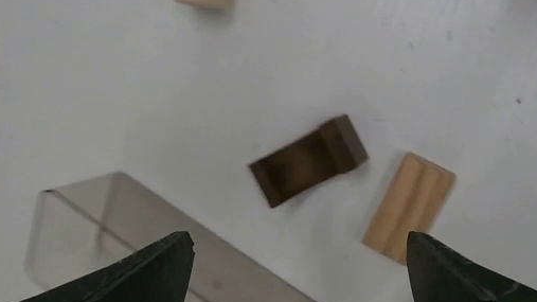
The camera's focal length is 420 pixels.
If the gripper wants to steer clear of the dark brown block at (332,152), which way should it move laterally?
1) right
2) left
2) left
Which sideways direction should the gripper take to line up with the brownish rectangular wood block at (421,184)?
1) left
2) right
2) right
